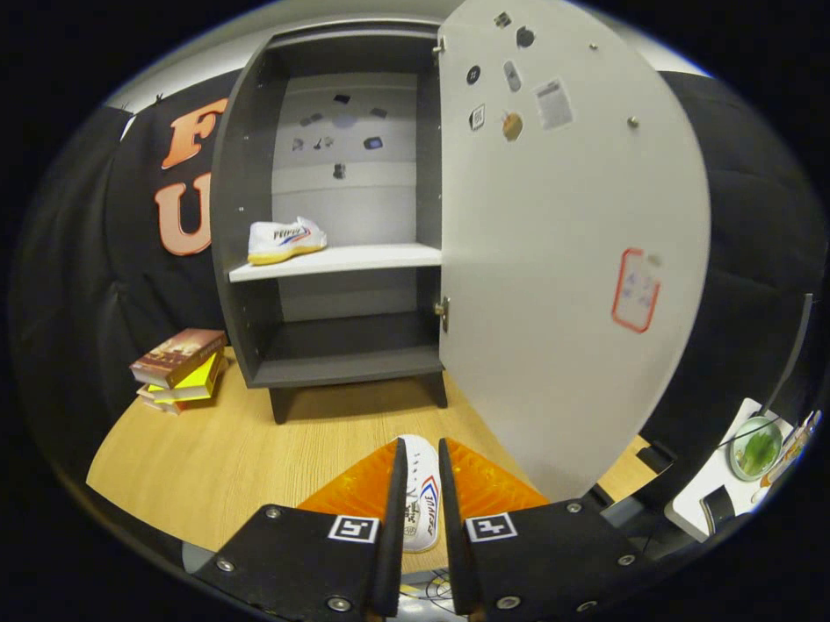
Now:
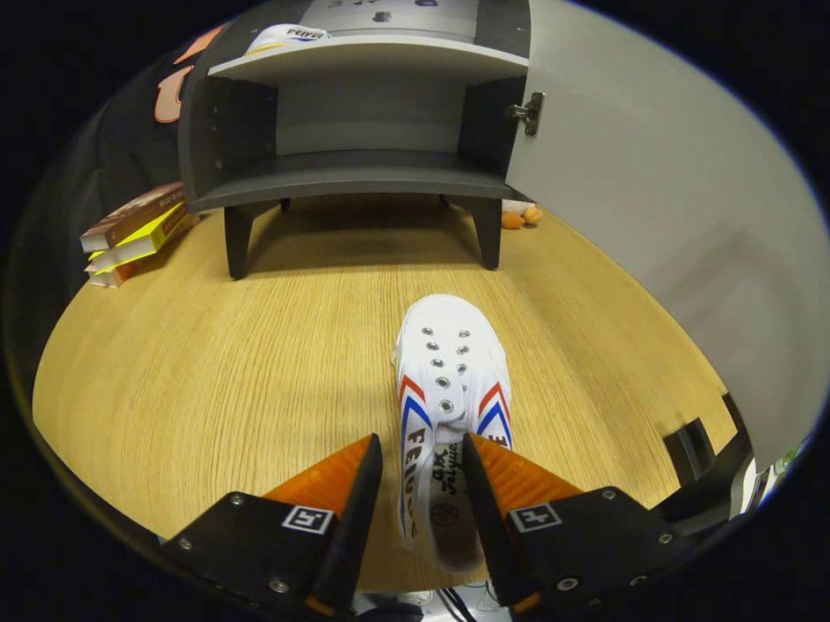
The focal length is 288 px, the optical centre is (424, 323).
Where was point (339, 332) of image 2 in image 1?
[353, 457]
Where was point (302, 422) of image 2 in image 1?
hidden
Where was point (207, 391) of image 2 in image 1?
[279, 490]
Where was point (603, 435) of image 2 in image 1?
hidden
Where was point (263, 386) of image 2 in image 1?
[315, 486]
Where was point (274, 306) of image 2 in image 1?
[311, 442]
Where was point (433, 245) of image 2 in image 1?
[404, 393]
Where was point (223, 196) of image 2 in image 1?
[268, 382]
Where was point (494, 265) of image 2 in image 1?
[443, 404]
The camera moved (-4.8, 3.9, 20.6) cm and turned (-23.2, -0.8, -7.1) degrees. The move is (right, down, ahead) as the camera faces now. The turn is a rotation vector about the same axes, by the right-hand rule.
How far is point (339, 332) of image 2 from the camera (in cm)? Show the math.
Same point in image 1: (353, 457)
Lens distortion: too large to triangulate
Estimated depth: about 23.5 cm
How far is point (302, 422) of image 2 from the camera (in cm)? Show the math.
Same point in image 1: hidden, so can't triangulate
Estimated depth: about 17.6 cm
